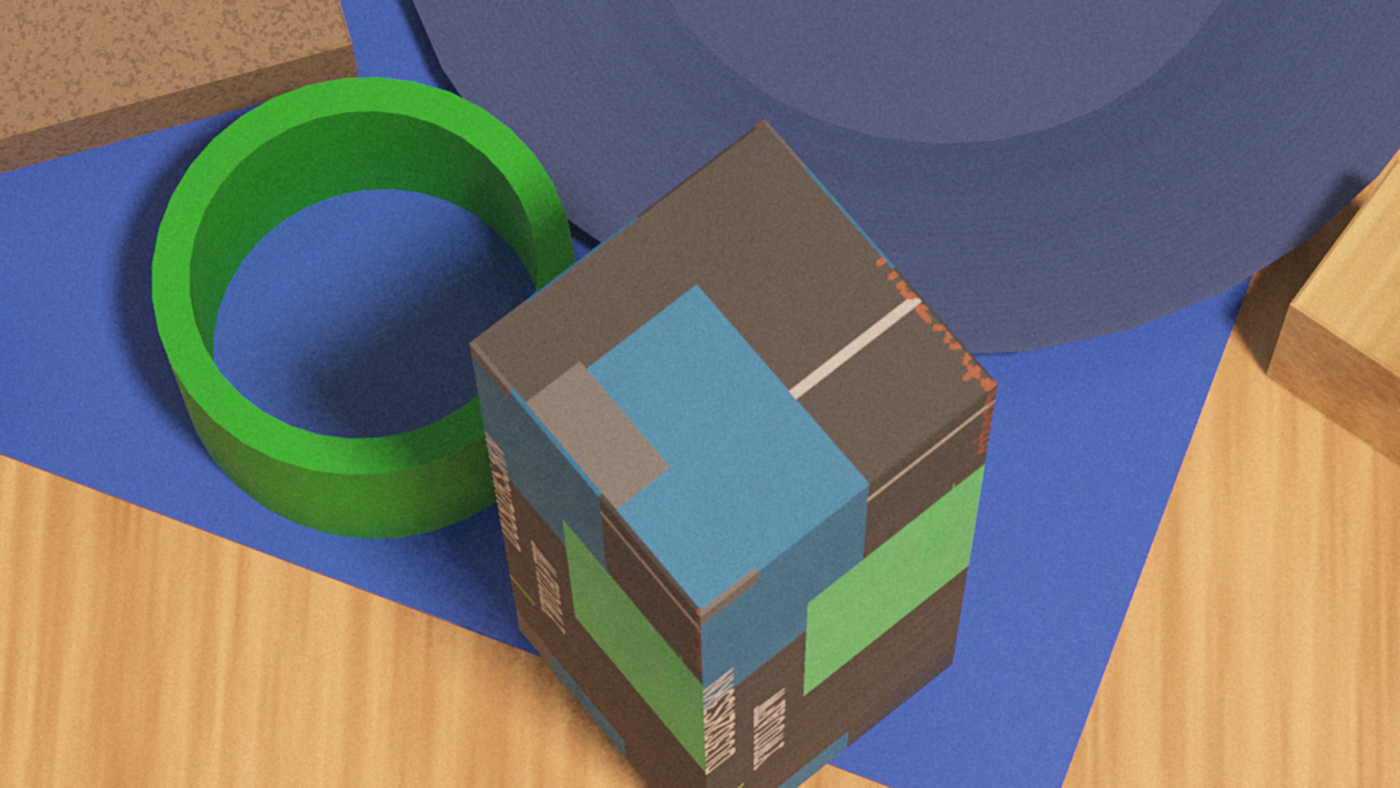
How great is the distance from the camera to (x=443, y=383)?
3.408 feet

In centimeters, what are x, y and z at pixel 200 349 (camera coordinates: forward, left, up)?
(99.1, 10.8, 1.0)

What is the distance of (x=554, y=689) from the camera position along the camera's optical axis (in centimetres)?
101.8

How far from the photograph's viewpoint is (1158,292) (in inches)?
40.49

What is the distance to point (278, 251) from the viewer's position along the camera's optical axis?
41.32 inches

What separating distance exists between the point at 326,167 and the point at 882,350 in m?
0.24

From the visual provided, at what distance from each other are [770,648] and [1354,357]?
0.600ft

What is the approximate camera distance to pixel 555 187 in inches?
40.85

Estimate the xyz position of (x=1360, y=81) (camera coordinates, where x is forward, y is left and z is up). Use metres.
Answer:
(1.046, -0.151, 0.071)

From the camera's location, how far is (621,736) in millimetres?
995

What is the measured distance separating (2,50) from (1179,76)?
270mm

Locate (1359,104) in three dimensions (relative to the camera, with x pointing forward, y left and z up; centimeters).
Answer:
(104.4, -15.0, 6.6)

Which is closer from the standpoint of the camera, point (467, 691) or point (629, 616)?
point (629, 616)

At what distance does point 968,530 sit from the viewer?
36.04 inches

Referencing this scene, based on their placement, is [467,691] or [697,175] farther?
[467,691]

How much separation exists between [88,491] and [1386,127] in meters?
0.31

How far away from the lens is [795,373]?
32.76 inches

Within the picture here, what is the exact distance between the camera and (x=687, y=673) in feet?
2.85

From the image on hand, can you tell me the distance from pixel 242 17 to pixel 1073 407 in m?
0.21

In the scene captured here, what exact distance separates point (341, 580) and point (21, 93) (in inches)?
5.25

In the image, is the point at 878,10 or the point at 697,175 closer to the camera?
the point at 697,175
